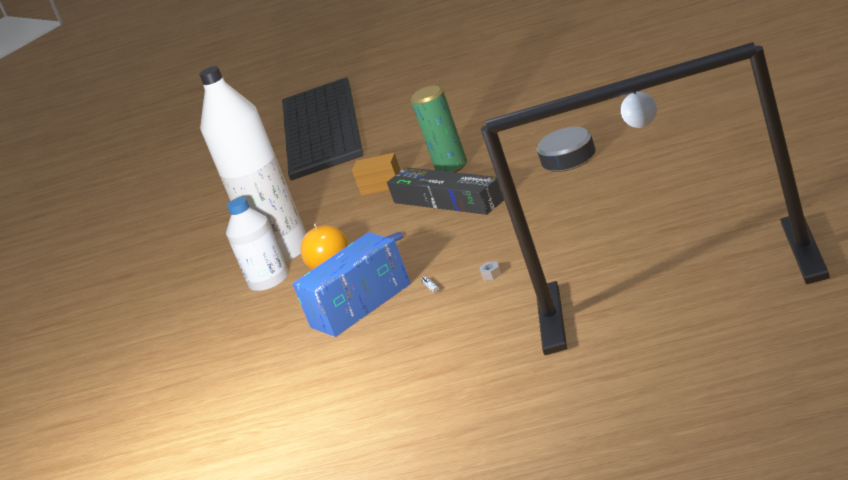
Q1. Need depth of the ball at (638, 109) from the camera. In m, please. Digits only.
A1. 1.98

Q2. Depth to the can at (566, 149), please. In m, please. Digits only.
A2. 2.49

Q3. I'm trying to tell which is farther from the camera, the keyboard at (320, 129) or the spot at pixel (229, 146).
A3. keyboard at (320, 129)

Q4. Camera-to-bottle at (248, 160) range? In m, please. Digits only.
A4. 2.46

